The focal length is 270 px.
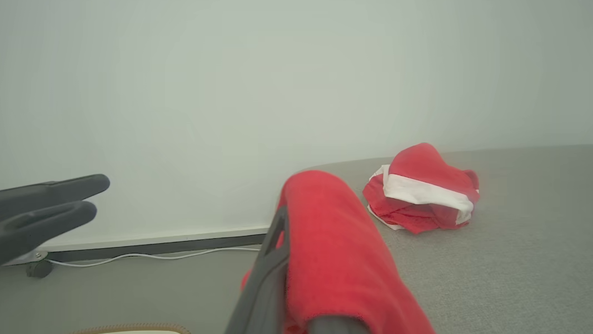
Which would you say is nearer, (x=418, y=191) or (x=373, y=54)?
(x=418, y=191)

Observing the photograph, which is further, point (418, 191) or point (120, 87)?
point (120, 87)

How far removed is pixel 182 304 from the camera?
73.4cm

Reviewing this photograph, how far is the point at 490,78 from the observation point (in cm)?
73.3

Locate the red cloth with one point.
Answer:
(337, 254)

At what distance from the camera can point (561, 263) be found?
1.067ft

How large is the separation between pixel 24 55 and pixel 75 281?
25.77 inches

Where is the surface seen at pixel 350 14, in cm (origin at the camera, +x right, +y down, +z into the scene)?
(12.4, -34.9, 65.5)

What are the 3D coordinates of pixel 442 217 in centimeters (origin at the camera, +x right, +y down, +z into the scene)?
(18.4, 6.4, 34.3)

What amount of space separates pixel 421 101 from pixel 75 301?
3.713 feet

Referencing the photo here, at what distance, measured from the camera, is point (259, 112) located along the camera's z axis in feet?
2.419

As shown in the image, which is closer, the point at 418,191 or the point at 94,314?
the point at 418,191

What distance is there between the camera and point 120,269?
2.827ft

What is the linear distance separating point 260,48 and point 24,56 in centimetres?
56.1

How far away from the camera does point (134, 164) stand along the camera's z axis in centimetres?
76.5

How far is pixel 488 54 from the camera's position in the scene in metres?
0.705

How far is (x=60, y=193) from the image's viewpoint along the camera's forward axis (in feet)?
0.536

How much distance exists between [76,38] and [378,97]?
0.742m
